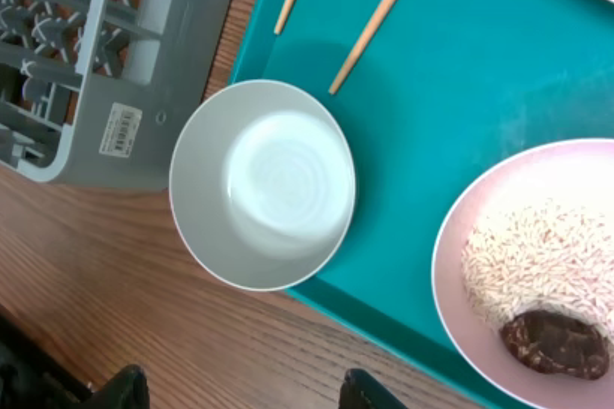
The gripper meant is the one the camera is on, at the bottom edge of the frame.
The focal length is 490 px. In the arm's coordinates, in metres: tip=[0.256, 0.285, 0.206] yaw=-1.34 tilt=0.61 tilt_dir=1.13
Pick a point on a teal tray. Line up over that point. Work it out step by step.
Teal tray: pixel (509, 66)
Spot straight below the gripper: (417, 256)
Offset right in the image ≈ 0.044 m
Offset up in the image ≈ 0.104 m
Image right, in the arm's axes = (cos(yaw), sin(yaw)) = (cos(-1.34), sin(-1.34)) = (0.229, -0.973)
Image up, in the arm's axes = (-sin(yaw), cos(yaw)) = (0.973, 0.229)
Move = offset right × image right + offset up × image up = 0.044 × (0.229, -0.973) + 0.104 × (0.973, 0.229) = (0.111, -0.019) m
Goal = tip + move = (0.256, 0.285) + (0.111, -0.019) = (0.367, 0.266) m
Length of the move = √(0.111² + (-0.019)²) = 0.113 m
Lined up to begin with (within 0.02 m)? 0.113 ≥ 0.02, so no
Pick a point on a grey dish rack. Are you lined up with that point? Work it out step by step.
Grey dish rack: pixel (57, 75)
Spot straight below the gripper: (417, 256)
Offset right in the image ≈ -0.216 m
Offset up in the image ≈ 0.110 m
Image right, in the arm's axes = (cos(yaw), sin(yaw)) = (cos(-1.34), sin(-1.34)) = (0.229, -0.973)
Image up, in the arm's axes = (-sin(yaw), cos(yaw)) = (0.973, 0.229)
Move = offset right × image right + offset up × image up = -0.216 × (0.229, -0.973) + 0.110 × (0.973, 0.229) = (0.058, 0.235) m
Goal = tip + move = (0.256, 0.285) + (0.058, 0.235) = (0.314, 0.520) m
Length of the move = √(0.058² + 0.235²) = 0.242 m
Lined up (within 0.02 m)? 0.242 ≥ 0.02, so no
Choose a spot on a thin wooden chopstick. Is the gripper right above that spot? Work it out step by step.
Thin wooden chopstick: pixel (367, 36)
Spot straight below the gripper: (417, 256)
Offset right in the image ≈ -0.031 m
Offset up in the image ≈ 0.127 m
Image right, in the arm's axes = (cos(yaw), sin(yaw)) = (cos(-1.34), sin(-1.34)) = (0.229, -0.973)
Image up, in the arm's axes = (-sin(yaw), cos(yaw)) = (0.973, 0.229)
Move = offset right × image right + offset up × image up = -0.031 × (0.229, -0.973) + 0.127 × (0.973, 0.229) = (0.116, 0.059) m
Goal = tip + move = (0.256, 0.285) + (0.116, 0.059) = (0.372, 0.344) m
Length of the move = √(0.116² + 0.059²) = 0.130 m
Lined up (within 0.02 m)? 0.130 ≥ 0.02, so no
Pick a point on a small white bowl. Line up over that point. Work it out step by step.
Small white bowl: pixel (261, 171)
Spot straight below the gripper: (417, 256)
Offset right in the image ≈ -0.099 m
Offset up in the image ≈ 0.049 m
Image right, in the arm's axes = (cos(yaw), sin(yaw)) = (cos(-1.34), sin(-1.34)) = (0.229, -0.973)
Image up, in the arm's axes = (-sin(yaw), cos(yaw)) = (0.973, 0.229)
Move = offset right × image right + offset up × image up = -0.099 × (0.229, -0.973) + 0.049 × (0.973, 0.229) = (0.025, 0.108) m
Goal = tip + move = (0.256, 0.285) + (0.025, 0.108) = (0.281, 0.393) m
Length of the move = √(0.025² + 0.108²) = 0.111 m
Lined up to begin with (within 0.02 m)? 0.111 ≥ 0.02, so no
